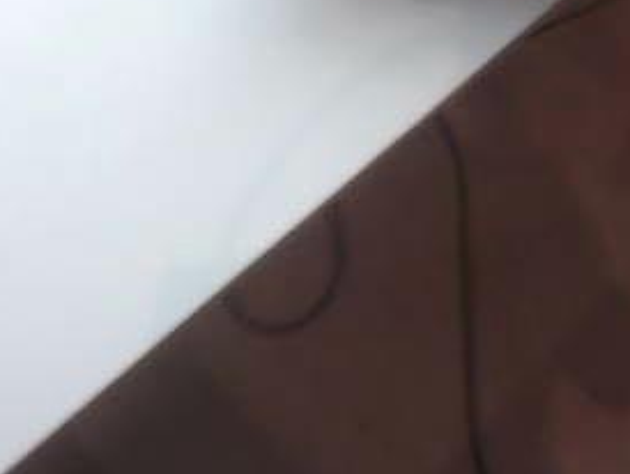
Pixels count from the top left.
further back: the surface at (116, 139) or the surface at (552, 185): The surface at (552, 185).
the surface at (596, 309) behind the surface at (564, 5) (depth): 0.83 m.
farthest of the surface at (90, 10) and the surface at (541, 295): The surface at (541, 295).
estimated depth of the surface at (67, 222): 0.30 m.
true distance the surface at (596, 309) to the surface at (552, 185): 0.16 m.
